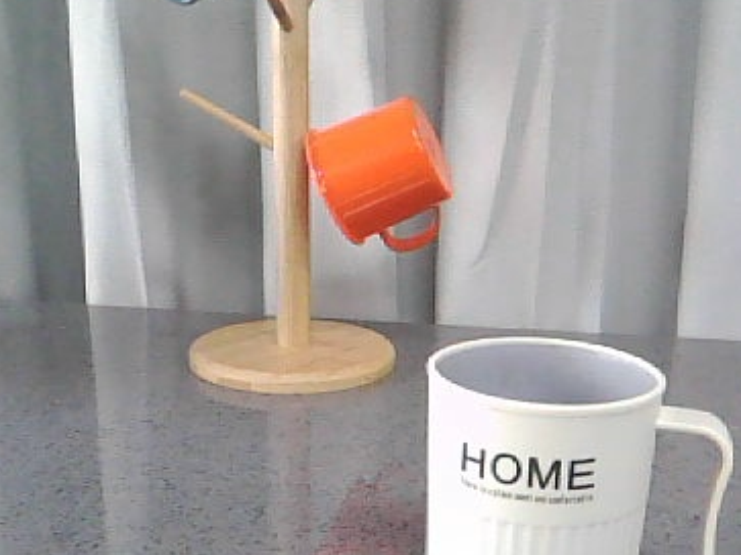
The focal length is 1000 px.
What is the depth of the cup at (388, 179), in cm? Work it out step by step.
Physical size ≈ 7.4 cm
Opposite edges: (326, 203), (443, 160)
Size in pixels = √((443 - 326)² + (203 - 160)²) = 125 px
Depth = focal length · physical size / size in pixels = 1000 · 7.4 / 125 = 59.2 cm
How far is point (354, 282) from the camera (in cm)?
76.7
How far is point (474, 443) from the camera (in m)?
0.325
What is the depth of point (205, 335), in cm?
66.9
